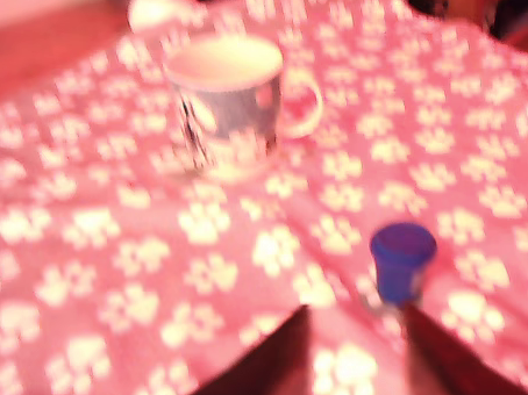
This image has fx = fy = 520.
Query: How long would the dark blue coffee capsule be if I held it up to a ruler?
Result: Approx. 1.7 inches
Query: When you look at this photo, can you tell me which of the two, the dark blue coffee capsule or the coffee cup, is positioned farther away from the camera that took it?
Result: The coffee cup
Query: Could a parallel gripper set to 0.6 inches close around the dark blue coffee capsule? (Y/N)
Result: N
